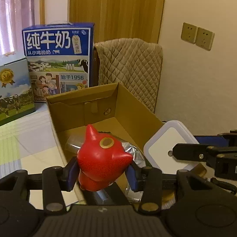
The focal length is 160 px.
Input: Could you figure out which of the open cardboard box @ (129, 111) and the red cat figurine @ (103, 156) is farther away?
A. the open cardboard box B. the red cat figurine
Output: A. the open cardboard box
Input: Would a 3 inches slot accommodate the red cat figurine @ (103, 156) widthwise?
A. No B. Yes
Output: B. Yes
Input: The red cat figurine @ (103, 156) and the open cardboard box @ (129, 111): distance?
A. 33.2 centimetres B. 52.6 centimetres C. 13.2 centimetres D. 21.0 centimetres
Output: A. 33.2 centimetres
